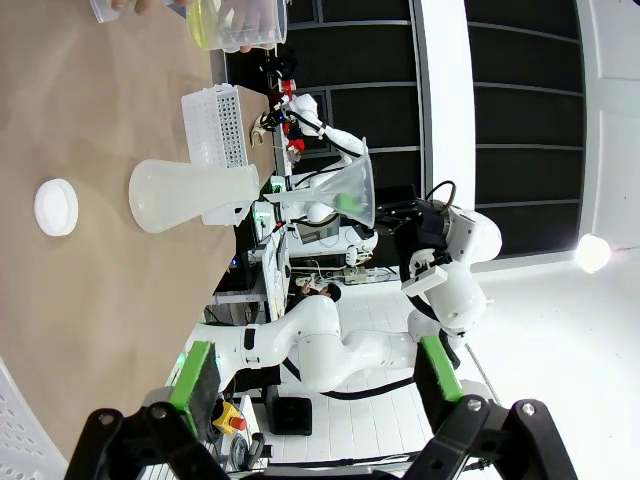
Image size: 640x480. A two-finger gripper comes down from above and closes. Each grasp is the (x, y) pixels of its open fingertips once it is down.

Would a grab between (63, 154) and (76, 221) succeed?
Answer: No

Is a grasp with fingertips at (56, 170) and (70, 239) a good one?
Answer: Yes

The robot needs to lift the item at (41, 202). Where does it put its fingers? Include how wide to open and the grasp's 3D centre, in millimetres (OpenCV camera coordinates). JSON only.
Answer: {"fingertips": [[49, 170], [60, 247]], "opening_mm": 73, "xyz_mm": [-245, -35, 272]}

